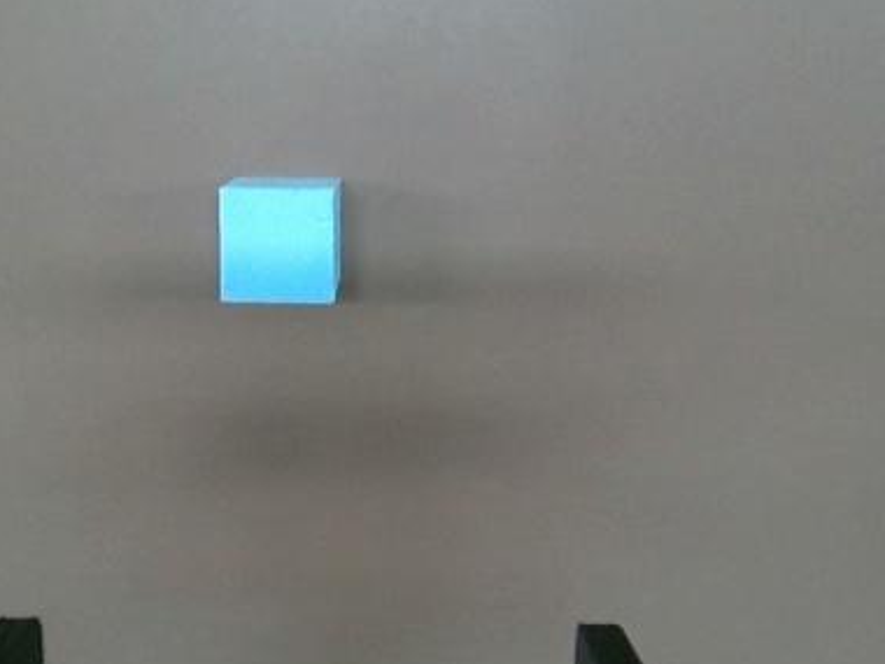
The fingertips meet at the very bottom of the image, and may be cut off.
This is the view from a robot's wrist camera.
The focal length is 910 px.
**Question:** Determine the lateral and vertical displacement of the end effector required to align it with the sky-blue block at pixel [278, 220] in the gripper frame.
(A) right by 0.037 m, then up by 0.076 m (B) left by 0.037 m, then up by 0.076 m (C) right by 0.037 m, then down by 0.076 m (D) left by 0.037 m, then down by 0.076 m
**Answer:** B

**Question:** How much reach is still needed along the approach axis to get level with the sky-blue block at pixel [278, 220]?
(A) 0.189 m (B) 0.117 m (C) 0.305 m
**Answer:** C

